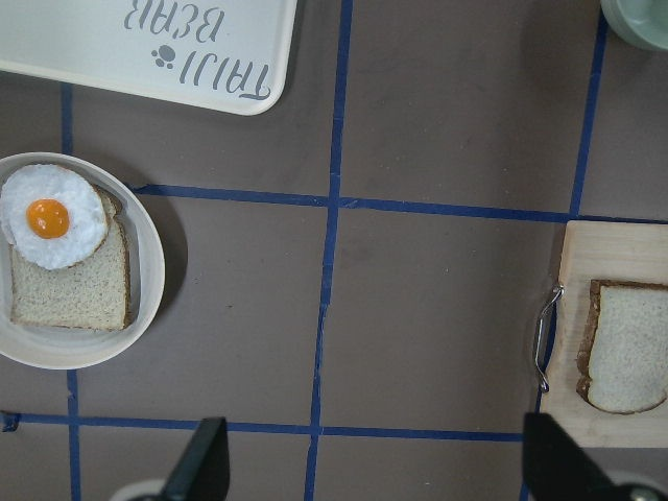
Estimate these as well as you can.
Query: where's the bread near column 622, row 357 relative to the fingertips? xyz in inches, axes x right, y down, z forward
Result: [10.8, 1.9, 12.7]
